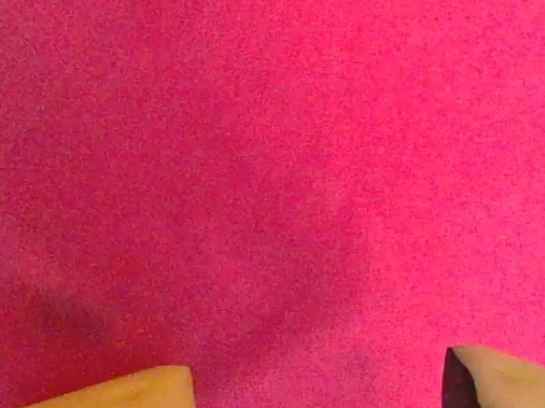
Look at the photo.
Give the horizontal offset in the image from the fingertips to the red cloth seen at (285, 102).
6 mm left.
Looking through the gripper camera, what's the vertical distance between the gripper's aim line and the red cloth seen at (285, 102)?
39 mm up.
how much further forward from the gripper tips to the red cloth seen at (285, 102)
Approximately 24 mm.
